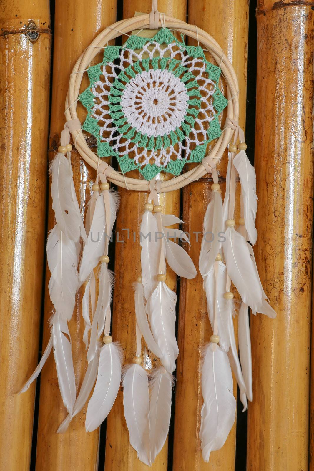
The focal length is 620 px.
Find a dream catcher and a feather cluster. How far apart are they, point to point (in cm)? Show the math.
Dream catcher: at (151, 141), depth ≈ 70.4 cm
Feather cluster: at (219, 303), depth ≈ 70.1 cm
Gap in the image plane ≈ 20.0 cm
Depth gap = 70.4 − 70.1 = 0.3 cm
Total distance = √(gap in the image plane² + depth gap²) = √(20.0² + 0.3²) = 20.0 cm
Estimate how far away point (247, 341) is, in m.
0.71
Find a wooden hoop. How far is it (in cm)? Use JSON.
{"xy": [145, 25], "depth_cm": 69.3}
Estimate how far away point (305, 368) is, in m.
0.72
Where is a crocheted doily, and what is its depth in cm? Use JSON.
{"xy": [154, 104], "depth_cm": 70.0}
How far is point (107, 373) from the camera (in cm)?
69.2
